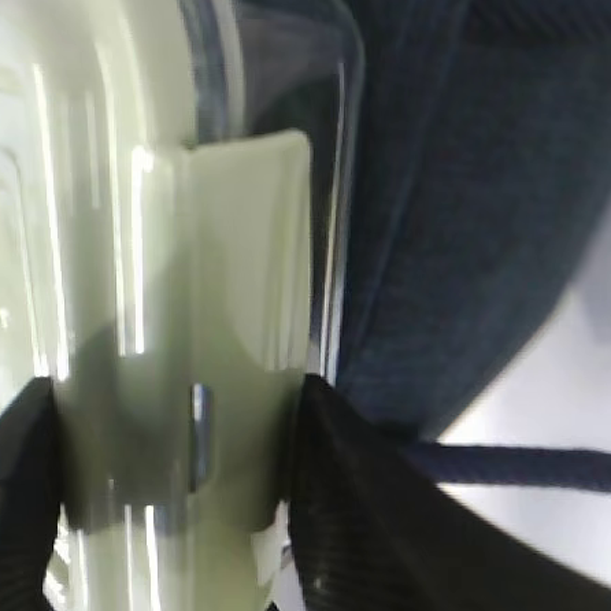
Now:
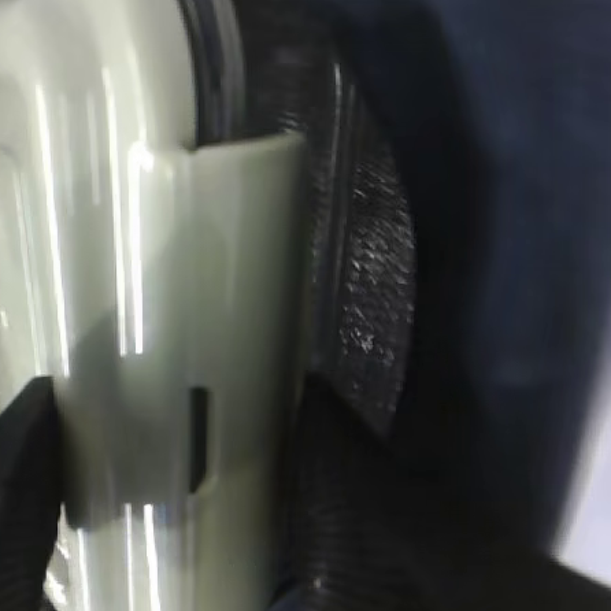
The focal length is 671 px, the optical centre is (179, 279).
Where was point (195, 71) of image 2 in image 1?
moved
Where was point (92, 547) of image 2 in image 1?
moved
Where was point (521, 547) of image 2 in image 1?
on the gripper
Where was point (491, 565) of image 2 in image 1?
on the gripper
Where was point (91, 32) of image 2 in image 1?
moved
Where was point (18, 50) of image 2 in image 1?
moved
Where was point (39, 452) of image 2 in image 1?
on the gripper
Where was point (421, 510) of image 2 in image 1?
on the gripper
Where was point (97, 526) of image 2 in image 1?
moved
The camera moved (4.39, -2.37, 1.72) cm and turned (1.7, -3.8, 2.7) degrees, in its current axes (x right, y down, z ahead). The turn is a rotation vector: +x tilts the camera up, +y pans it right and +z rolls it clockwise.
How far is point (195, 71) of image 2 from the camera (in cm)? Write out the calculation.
Match in image 1: it moved, so can't triangulate
Estimated depth ~ 8.6 cm
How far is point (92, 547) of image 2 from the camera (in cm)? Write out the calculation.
Match in image 1: it moved, so can't triangulate
Estimated depth ~ 11.1 cm
